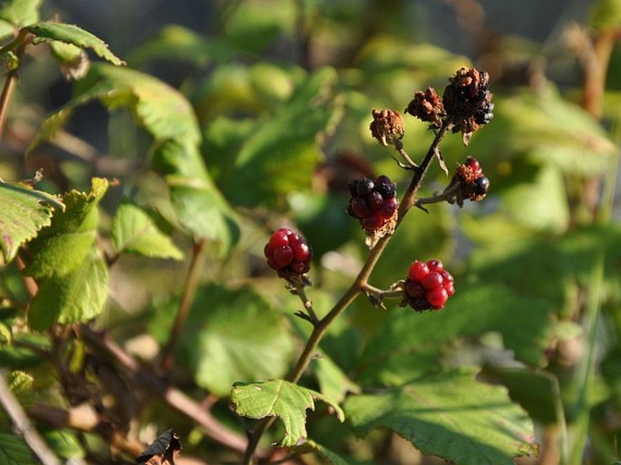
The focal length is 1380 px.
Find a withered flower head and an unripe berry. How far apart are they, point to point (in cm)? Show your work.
Withered flower head: at (468, 101), depth ≈ 31.4 cm
Unripe berry: at (287, 254), depth ≈ 31.8 cm
Difference across the image ≈ 5.4 cm
Depth difference = 31.8 - 31.4 = 0.4 cm
Straight-line distance = √(difference across the image² + depth difference²) = √(5.4² + 0.4²) = 5.4 cm
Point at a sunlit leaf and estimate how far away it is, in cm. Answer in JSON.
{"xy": [167, 143], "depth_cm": 40.1}
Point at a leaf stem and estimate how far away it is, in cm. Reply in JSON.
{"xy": [185, 302], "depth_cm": 40.7}
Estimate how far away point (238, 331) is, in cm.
42.0
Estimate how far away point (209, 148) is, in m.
0.438
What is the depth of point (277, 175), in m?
0.426
